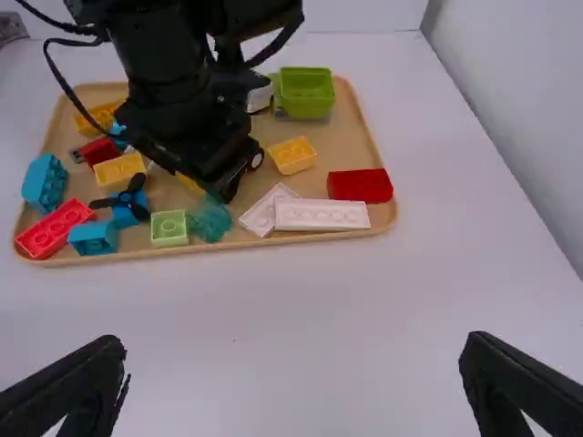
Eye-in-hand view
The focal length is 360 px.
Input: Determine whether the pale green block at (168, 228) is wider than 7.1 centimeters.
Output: No.
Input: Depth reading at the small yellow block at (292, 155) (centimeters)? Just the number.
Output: 39.8
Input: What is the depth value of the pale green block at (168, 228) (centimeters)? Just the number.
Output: 33.9
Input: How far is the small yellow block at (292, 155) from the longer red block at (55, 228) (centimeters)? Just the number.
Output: 24.9
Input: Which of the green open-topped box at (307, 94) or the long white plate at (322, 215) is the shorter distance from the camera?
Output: long white plate
